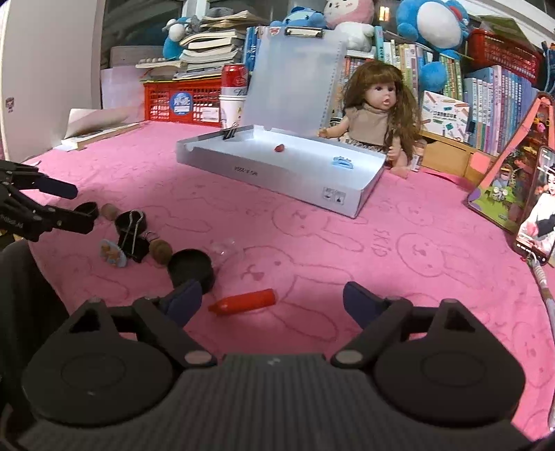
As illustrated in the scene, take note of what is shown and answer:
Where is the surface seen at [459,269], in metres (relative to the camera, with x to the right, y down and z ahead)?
(0.194, 0.050, 0.218)

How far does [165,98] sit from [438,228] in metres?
0.844

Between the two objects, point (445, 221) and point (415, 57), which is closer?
point (445, 221)

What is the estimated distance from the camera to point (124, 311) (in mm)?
77

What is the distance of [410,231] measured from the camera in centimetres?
27.8

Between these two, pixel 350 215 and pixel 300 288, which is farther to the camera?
pixel 350 215

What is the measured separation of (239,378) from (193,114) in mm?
795

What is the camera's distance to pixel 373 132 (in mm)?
484

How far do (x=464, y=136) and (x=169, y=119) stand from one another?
2.812 feet

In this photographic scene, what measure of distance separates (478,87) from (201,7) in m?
1.029

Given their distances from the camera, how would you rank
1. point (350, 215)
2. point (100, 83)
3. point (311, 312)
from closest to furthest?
point (311, 312) < point (350, 215) < point (100, 83)

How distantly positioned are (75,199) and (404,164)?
564 millimetres

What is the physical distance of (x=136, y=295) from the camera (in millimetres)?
164

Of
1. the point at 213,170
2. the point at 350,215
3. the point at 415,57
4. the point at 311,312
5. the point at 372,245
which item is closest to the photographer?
the point at 311,312

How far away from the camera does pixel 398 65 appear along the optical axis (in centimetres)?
50.6

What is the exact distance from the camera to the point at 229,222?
0.850 ft

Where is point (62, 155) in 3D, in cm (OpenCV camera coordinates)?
(-50.2, -15.7, 44.5)

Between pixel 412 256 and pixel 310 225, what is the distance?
0.367 feet

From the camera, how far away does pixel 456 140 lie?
0.469 metres

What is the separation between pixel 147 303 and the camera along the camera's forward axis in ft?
0.265

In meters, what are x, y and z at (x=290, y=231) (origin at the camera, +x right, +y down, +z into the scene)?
(0.015, 0.010, 0.256)

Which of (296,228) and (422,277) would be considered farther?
(296,228)

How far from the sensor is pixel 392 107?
17.75 inches
